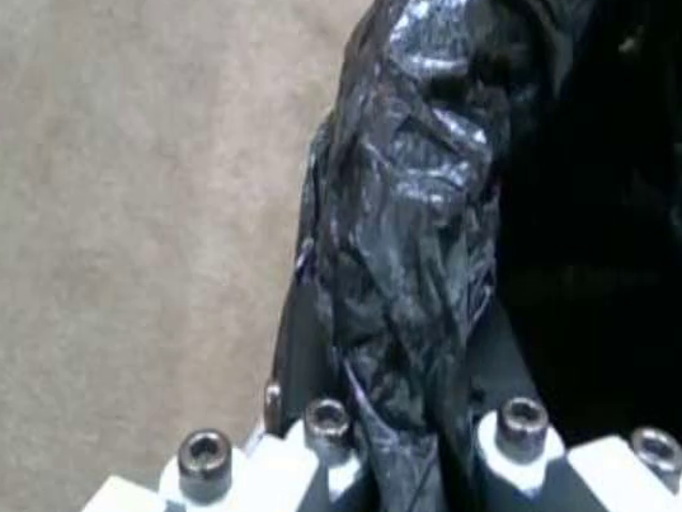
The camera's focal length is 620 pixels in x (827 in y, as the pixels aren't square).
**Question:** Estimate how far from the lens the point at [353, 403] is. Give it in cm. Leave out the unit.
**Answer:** 9.9

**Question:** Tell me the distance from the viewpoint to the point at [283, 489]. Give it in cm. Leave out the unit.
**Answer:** 8.2

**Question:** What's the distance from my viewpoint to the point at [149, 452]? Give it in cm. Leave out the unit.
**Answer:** 44.9

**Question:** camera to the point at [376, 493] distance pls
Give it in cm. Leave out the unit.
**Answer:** 9.6

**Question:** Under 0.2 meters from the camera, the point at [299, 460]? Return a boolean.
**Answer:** true

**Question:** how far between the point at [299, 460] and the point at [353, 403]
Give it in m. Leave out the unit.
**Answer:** 0.015

